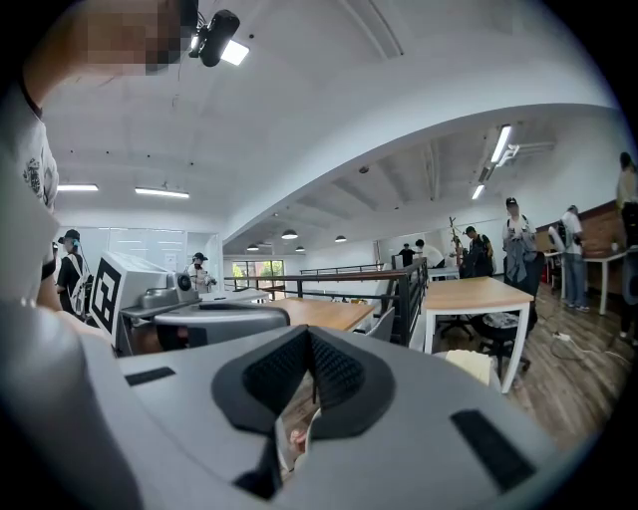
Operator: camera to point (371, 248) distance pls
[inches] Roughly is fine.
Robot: 242
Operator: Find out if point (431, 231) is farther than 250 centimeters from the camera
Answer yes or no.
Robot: yes
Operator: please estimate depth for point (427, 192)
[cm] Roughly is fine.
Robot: 444
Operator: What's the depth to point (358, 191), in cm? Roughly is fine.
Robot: 461
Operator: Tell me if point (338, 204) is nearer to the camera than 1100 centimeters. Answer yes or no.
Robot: yes
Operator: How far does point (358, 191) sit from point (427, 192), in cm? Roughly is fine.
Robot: 262
